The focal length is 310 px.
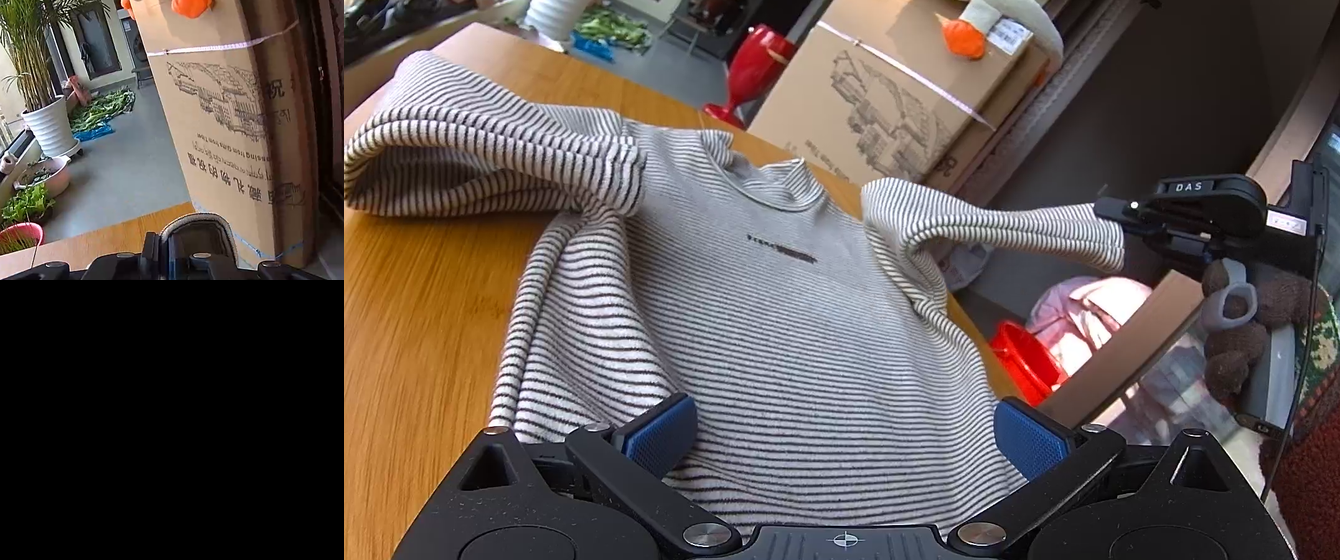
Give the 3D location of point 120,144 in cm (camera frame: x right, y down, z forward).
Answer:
(-35.2, 2.9, 216.4)

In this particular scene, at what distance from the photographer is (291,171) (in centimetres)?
73.5

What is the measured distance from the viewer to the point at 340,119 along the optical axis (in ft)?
3.625

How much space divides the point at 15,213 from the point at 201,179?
94.0 cm

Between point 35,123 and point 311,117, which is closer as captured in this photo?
point 311,117

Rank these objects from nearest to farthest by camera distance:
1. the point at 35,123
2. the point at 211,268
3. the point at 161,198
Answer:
the point at 211,268, the point at 161,198, the point at 35,123

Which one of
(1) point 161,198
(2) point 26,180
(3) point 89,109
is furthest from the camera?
(3) point 89,109

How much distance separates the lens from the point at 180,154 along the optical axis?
1110 millimetres

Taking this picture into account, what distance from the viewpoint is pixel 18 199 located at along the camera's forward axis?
1515 millimetres

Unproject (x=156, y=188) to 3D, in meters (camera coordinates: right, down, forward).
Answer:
(-0.077, 0.234, 1.549)

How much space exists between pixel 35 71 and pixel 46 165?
24.45 inches

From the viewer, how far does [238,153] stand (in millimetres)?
766

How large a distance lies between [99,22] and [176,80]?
3195 millimetres

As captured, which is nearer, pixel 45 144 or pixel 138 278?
pixel 138 278

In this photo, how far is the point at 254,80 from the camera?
62.7 centimetres

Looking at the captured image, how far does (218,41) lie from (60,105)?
1603 millimetres

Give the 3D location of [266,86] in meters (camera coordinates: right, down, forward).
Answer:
(0.201, -0.115, 0.656)

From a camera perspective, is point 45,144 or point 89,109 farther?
point 89,109

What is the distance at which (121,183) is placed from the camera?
1685 mm

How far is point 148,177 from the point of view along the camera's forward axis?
166.2 cm

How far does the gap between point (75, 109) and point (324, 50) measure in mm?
2685

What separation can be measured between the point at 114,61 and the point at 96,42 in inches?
13.37

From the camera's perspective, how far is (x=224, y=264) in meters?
0.087
